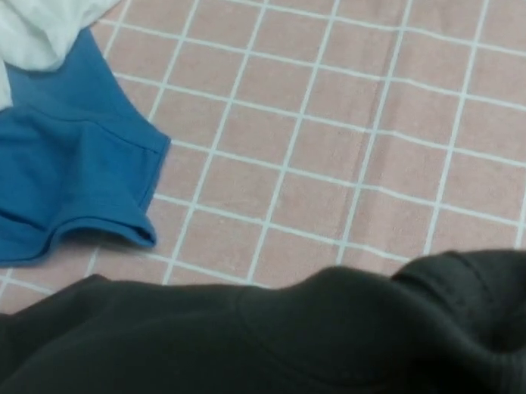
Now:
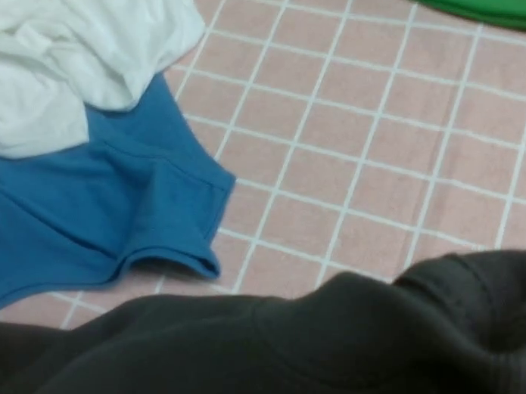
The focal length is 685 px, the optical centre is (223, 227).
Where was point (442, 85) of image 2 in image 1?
[381, 32]
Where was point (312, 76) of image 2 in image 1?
[248, 27]
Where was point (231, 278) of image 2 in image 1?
[169, 246]
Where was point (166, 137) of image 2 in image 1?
[94, 98]
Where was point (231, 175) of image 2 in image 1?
[166, 137]
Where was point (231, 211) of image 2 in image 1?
[166, 175]
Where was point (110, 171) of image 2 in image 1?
[37, 137]
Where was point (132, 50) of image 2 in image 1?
[55, 4]
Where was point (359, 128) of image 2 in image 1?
[298, 81]
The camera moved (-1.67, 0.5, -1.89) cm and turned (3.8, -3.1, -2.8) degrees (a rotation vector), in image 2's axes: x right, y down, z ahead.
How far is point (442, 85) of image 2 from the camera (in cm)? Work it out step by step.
In image 1: (381, 32)
Lens distortion: small
Corrected for the turn = (381, 32) rotated by (-3.8, 3.1, 2.8) degrees = (426, 87)
Shift in x = 426 − 442 = -16 px
Pixels from centre = 426 − 223 = 203 px
Depth = (focal length × move right − pixels from centre × move ahead) / shift = (685 × (-1.67) − 203 × (-1.89)) / (-16) = (-1143.95 − (-383.67)) / (-16) = -760.28 / (-16) = 47.5 cm
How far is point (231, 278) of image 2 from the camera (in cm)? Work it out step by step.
In image 1: (169, 246)
Lens distortion: small
Corrected for the turn = (169, 246) rotated by (-3.8, 3.1, 2.8) degrees = (204, 290)
Shift in x = 204 − 231 = -27 px
Pixels from centre = 204 − 223 = -19 px
Depth = (focal length × move right − pixels from centre × move ahead) / shift = (685 × (-1.67) − (-19) × (-1.89)) / (-27) = (-1143.95 − 35.91) / (-27) = -1179.86 / (-27) = 43.7 cm
